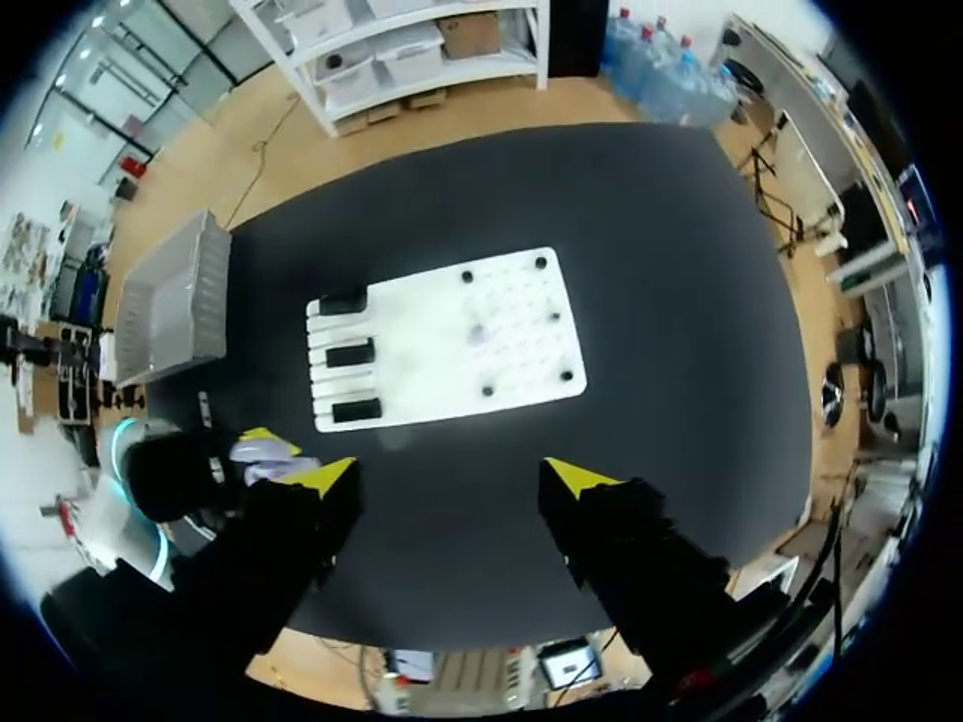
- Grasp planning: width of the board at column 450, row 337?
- About 6.3 inches.
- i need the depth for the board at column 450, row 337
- It's roughly 12.9 inches from the lens.
